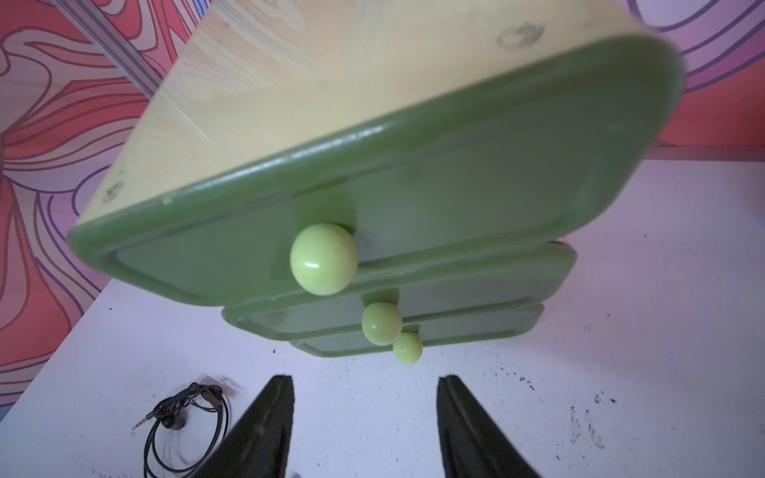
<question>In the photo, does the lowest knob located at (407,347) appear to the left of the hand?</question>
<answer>Nope</answer>
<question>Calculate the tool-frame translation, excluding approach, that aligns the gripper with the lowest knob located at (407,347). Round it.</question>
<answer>Right by 0.03 meters, then down by 0.08 meters</answer>
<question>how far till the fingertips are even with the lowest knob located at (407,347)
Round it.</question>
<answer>0.09 meters</answer>
